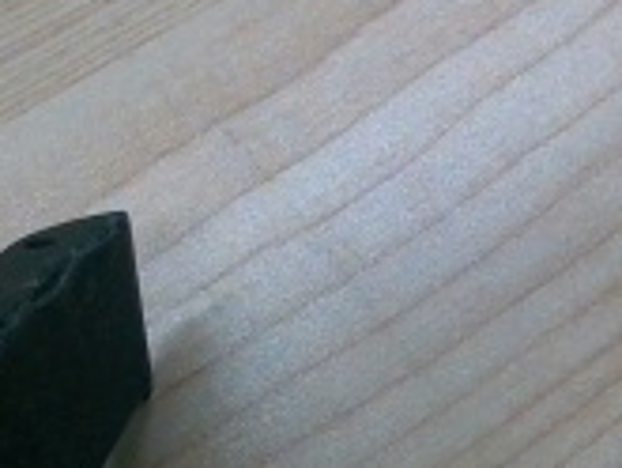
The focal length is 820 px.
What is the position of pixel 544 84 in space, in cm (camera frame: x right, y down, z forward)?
(3.4, -2.1, 11.5)

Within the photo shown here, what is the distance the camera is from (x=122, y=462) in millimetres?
98

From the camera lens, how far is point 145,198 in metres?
0.113

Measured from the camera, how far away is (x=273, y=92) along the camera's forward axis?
11.9 centimetres

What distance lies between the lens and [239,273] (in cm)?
10.7

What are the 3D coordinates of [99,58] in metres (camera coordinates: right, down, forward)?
(-0.030, -0.025, 0.125)

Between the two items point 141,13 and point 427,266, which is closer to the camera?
point 427,266

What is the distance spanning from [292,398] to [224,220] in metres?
0.026

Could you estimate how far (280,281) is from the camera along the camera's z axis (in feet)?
0.348

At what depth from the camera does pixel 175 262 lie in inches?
4.28

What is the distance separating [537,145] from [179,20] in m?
0.056

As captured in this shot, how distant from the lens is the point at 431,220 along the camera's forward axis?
0.107 metres

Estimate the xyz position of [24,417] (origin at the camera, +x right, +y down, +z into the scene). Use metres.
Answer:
(-0.023, 0.015, 0.071)

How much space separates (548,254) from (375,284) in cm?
2.3

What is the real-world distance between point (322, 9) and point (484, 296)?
0.169ft

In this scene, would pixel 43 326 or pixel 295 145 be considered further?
pixel 295 145

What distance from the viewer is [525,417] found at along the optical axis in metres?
0.094

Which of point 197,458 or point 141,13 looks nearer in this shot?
point 197,458

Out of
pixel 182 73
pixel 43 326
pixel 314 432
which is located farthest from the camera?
pixel 182 73

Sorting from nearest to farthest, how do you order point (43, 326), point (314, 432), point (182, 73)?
point (43, 326), point (314, 432), point (182, 73)

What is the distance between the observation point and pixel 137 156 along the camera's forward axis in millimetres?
117

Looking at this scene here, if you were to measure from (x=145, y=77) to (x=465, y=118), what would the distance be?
0.046 meters
